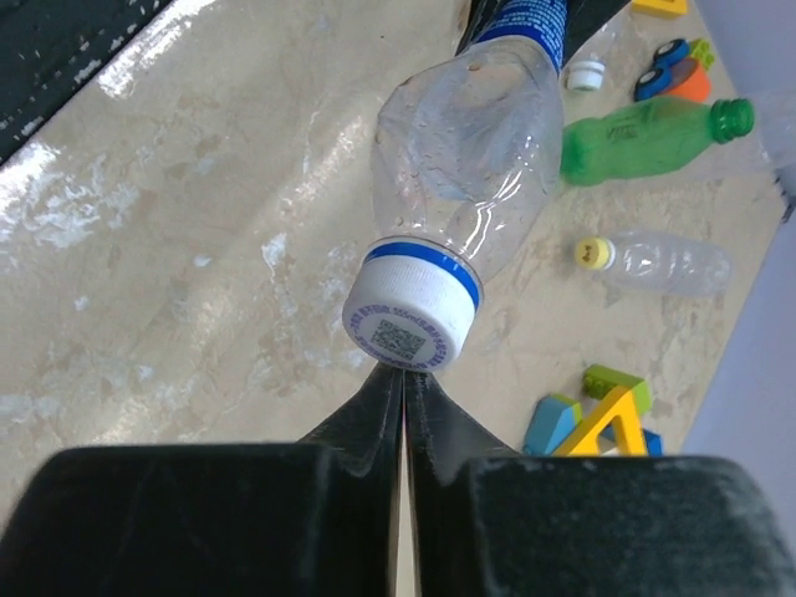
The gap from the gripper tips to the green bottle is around 13 in.
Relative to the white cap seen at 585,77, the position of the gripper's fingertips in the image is lower.
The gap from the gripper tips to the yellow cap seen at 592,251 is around 14 in.
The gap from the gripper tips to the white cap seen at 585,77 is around 16 in.
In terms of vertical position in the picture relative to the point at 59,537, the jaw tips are further up.
